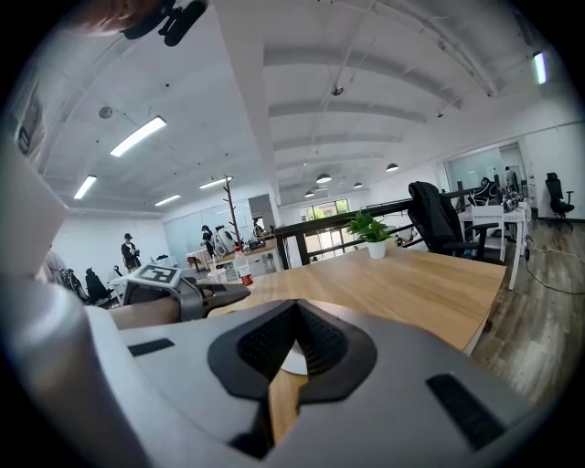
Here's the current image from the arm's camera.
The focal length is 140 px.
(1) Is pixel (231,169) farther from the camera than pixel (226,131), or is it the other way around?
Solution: pixel (231,169)
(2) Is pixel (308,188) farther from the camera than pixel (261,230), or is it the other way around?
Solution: pixel (308,188)
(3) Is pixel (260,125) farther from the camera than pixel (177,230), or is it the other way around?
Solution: pixel (177,230)
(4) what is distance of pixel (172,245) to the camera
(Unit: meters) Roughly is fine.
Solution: 4.6 meters
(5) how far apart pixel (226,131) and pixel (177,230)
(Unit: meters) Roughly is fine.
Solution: 4.3 meters
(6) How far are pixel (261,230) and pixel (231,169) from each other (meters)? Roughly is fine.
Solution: 2.6 meters
